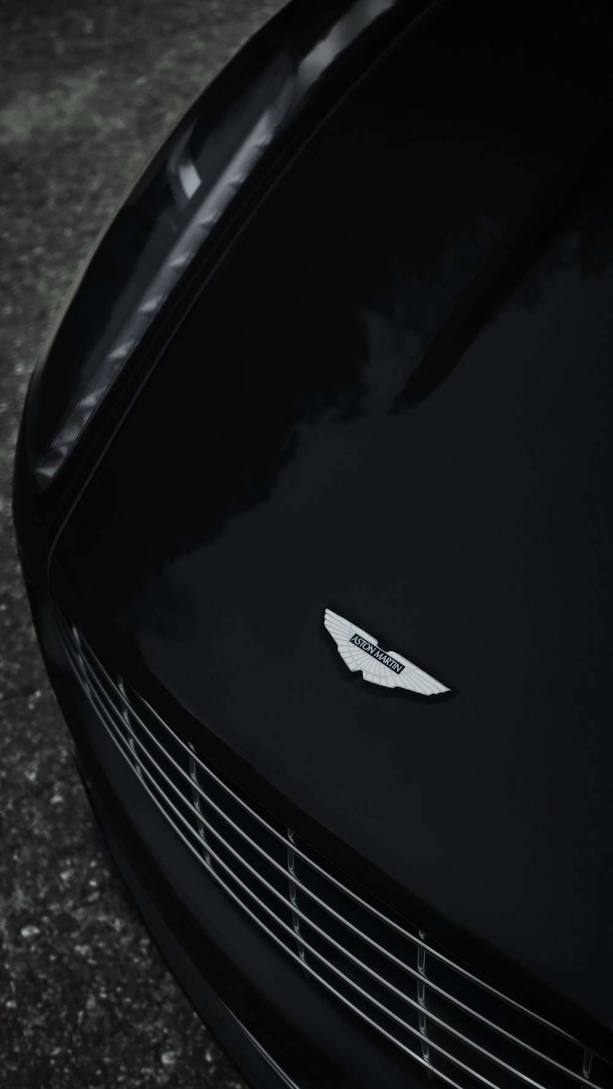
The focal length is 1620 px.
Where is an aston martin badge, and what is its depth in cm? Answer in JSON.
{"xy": [377, 659], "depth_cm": 165.7}
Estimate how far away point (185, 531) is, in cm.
183.2
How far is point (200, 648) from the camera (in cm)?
174.3
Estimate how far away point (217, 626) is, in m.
1.744
